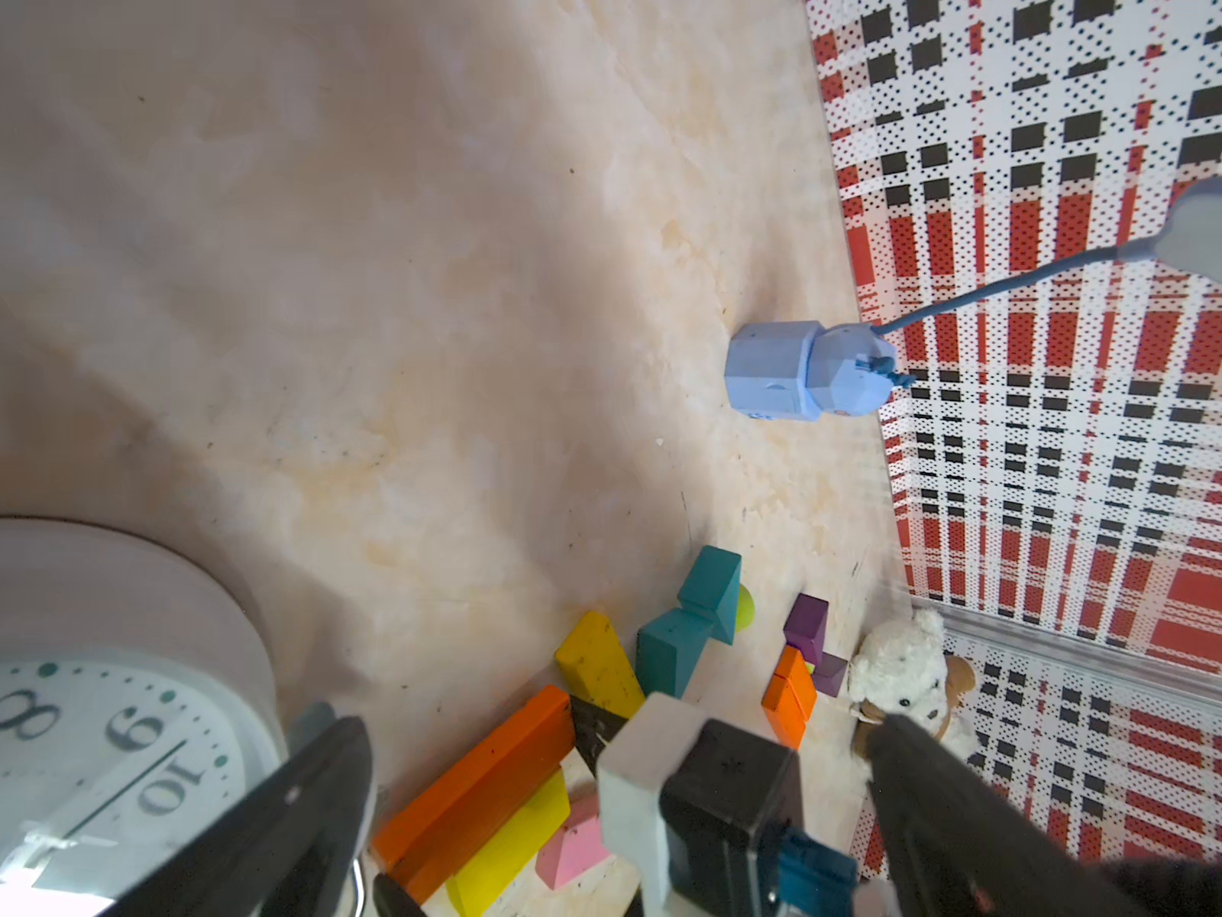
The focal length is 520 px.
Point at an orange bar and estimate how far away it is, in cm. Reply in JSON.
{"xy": [425, 845], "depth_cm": 19.4}
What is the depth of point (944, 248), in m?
0.521
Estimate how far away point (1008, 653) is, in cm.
87.6
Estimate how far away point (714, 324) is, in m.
0.338
